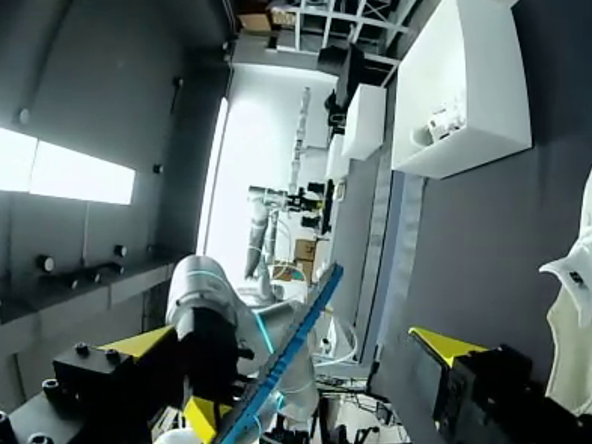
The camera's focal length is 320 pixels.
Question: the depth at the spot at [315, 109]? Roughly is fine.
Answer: approximately 4.7 m

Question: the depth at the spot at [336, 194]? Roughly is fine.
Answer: approximately 2.7 m

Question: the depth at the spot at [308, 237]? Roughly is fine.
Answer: approximately 4.7 m

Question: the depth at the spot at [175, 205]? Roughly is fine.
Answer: approximately 4.9 m

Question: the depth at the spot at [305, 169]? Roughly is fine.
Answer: approximately 4.4 m

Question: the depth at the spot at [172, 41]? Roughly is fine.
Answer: approximately 4.0 m

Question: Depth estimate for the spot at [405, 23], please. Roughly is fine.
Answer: approximately 3.4 m

